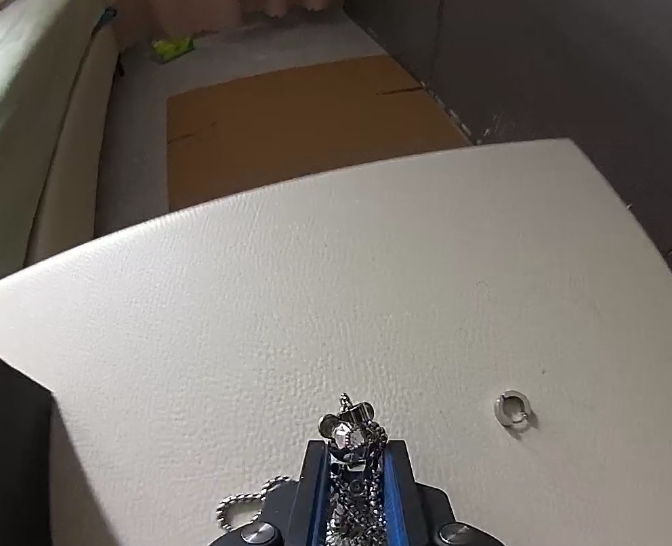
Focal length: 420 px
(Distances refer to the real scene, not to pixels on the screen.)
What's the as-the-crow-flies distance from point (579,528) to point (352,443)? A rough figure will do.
10 centimeters.
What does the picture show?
A gripper with blue-lined jaws holds a bunch of silver metal jewelry or chain over a white textured surface, with a small silver ring-shaped piece lying nearby.
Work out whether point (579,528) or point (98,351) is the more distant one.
Point (98,351).
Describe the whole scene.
A black gripper with blue inner pads holds a bundle of silver chain-like jewelry above a white, leather-textured surface, with a loop of beaded or twisted chain hanging to the left and a small silver hoop lying to the right. Beyond the surface, a flat brown sheet that looks like cardboard lies on a grey floor, with a small yellow-green item farther back. A pale green covered piece of furniture is on the left and a dark panel or wall is on the right.
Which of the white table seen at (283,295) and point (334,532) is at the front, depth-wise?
Point (334,532).
